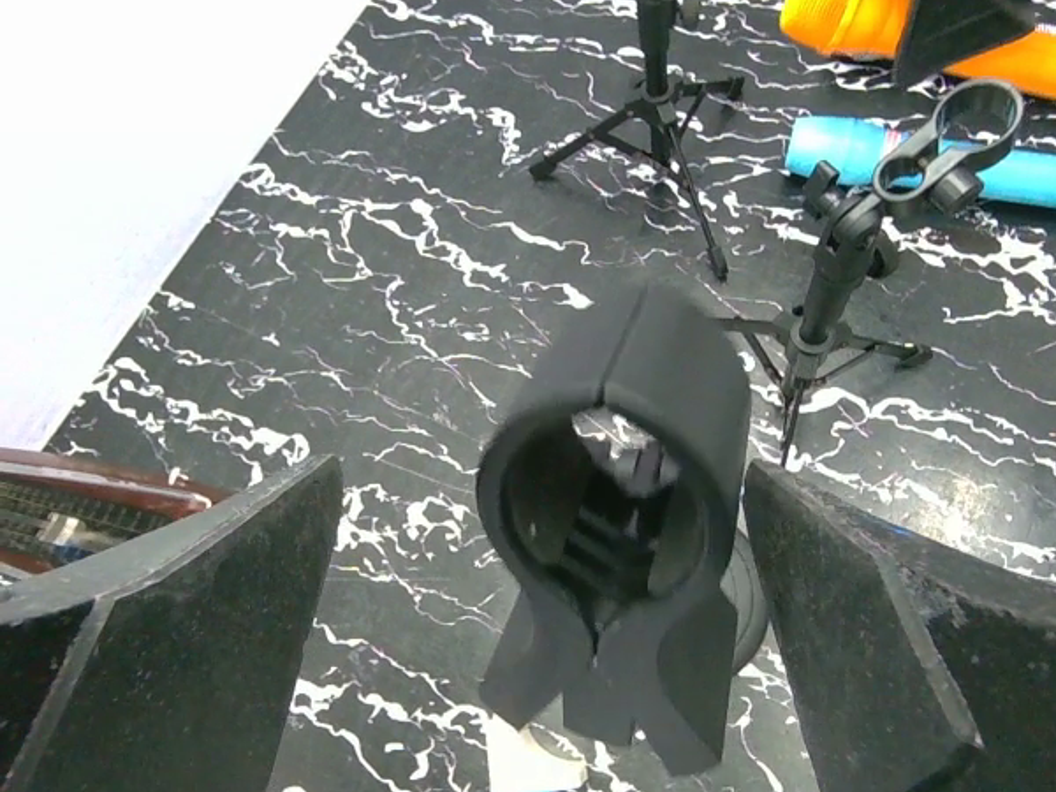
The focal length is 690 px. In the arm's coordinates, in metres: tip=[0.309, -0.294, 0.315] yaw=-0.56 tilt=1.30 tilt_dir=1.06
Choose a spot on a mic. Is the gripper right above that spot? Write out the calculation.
Mic: at (842, 7)
Spot straight below the gripper: (632, 621)
Offset right in the image ≈ 0.143 m
Offset up in the image ≈ 0.312 m
Image right, in the arm's axes = (cos(yaw), sin(yaw)) = (cos(-0.56), sin(-0.56)) = (0.847, -0.531)
Image up, in the arm's axes = (-sin(yaw), cos(yaw)) = (0.531, 0.847)
Move = offset right × image right + offset up × image up = 0.143 × (0.847, -0.531) + 0.312 × (0.531, 0.847) = (0.287, 0.188) m
Target = tip + move = (0.309, -0.294) + (0.287, 0.188) = (0.596, -0.106) m
Length of the move = √(0.287² + 0.188²) = 0.343 m
Lined up (within 0.02 m)? 0.343 ≥ 0.02, so no
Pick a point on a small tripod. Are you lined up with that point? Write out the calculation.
Small tripod: at (659, 7)
Spot straight below the gripper: (632, 621)
Offset right in the image ≈ 0.042 m
Offset up in the image ≈ 0.315 m
Image right, in the arm's axes = (cos(yaw), sin(yaw)) = (cos(-0.56), sin(-0.56)) = (0.847, -0.531)
Image up, in the arm's axes = (-sin(yaw), cos(yaw)) = (0.531, 0.847)
Move = offset right × image right + offset up × image up = 0.042 × (0.847, -0.531) + 0.315 × (0.531, 0.847) = (0.203, 0.245) m
Target = tip + move = (0.309, -0.294) + (0.203, 0.245) = (0.512, -0.049) m
Length of the move = √(0.203² + 0.245²) = 0.318 m
Lined up (within 0.02 m)? 0.318 ≥ 0.02, so no
